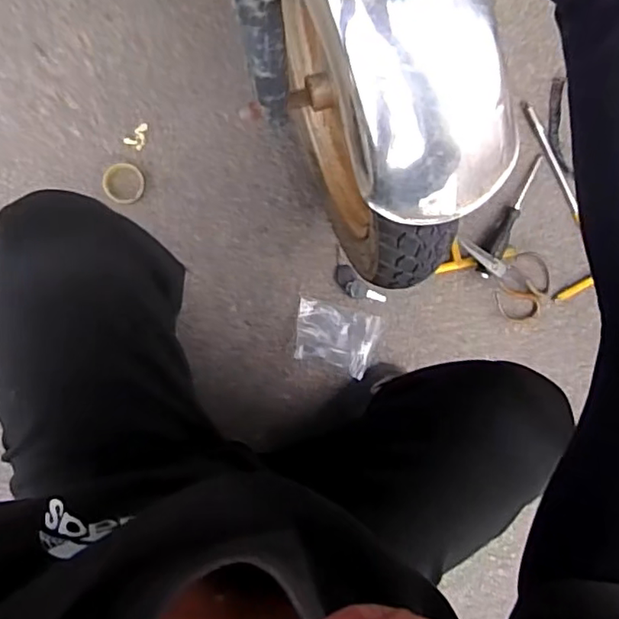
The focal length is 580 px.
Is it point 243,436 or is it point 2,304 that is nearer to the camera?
point 2,304

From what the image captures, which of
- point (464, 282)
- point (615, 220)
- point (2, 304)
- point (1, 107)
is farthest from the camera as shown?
point (464, 282)

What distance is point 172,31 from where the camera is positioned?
2.581 ft

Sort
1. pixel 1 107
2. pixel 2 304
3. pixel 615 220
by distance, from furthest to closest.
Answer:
1. pixel 1 107
2. pixel 2 304
3. pixel 615 220

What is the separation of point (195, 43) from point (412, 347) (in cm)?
52.8

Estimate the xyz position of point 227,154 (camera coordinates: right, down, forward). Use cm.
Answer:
(-11.8, -22.5, 83.9)

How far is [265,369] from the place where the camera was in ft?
2.79

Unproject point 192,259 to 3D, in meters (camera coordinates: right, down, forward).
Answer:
(-0.163, -0.069, 0.813)

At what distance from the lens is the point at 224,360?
832mm

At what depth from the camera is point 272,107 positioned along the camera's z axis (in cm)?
58.1

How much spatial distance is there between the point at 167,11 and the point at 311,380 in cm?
55.3

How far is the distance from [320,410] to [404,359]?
149 millimetres

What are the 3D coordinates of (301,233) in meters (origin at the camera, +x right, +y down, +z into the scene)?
(-0.012, -0.111, 0.845)

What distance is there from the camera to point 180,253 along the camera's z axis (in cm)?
82.2

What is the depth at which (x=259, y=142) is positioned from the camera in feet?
2.67

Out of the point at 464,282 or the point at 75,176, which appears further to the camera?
the point at 464,282

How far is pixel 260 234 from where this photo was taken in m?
0.83

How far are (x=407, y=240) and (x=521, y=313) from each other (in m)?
0.46

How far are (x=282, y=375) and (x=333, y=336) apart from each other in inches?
3.72

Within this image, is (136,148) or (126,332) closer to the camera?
(126,332)

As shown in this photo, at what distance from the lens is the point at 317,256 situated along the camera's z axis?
85.7 centimetres

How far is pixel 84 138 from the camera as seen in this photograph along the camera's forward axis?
0.78 meters

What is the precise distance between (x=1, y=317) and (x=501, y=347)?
699 mm
